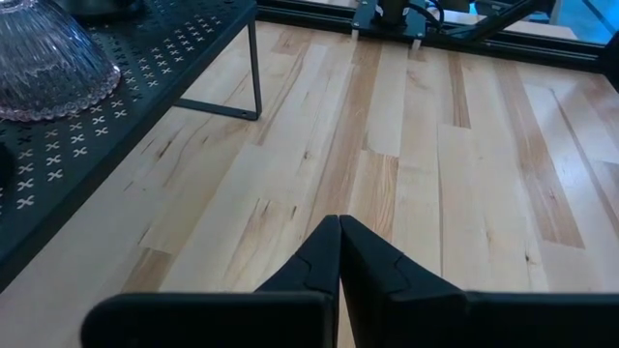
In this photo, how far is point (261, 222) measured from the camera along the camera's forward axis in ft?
0.993

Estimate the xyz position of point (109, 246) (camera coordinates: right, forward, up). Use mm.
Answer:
(-181, 278, -62)

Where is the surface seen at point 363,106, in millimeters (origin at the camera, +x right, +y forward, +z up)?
(72, 439, 99)

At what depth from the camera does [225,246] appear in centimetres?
28.5

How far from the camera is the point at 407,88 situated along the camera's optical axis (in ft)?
1.557

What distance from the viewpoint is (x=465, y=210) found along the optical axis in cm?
32.4

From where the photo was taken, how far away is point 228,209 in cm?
31.1

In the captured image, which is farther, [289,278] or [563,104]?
[563,104]

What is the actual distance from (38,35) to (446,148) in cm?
38.6

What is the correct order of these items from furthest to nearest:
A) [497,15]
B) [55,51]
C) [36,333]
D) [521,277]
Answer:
[497,15]
[521,277]
[36,333]
[55,51]

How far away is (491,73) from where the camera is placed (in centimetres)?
51.7

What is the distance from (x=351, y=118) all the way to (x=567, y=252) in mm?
273

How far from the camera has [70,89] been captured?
17.6cm

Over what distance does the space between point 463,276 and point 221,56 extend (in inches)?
18.58

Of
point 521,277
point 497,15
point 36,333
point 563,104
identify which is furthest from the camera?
point 497,15

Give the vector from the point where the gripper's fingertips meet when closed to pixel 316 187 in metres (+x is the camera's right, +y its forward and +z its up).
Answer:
(-0.005, 0.227, 0.009)

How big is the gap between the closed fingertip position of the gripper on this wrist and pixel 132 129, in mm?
136

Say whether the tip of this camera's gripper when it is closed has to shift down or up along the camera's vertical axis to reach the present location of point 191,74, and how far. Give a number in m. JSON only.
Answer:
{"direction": "up", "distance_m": 0.092}

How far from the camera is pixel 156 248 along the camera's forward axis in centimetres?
27.9

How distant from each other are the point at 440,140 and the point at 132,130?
1.139 feet

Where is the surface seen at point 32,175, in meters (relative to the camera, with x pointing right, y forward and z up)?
(-0.133, 0.147, 0.001)

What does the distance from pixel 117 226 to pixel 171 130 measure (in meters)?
0.140

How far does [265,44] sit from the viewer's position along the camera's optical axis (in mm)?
550

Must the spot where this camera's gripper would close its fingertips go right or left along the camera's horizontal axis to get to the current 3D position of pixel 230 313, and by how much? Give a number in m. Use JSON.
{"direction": "left", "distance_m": 0.019}

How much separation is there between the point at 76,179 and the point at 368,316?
0.149 meters

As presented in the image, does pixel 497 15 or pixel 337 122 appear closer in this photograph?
pixel 337 122

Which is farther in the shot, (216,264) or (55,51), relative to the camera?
(216,264)
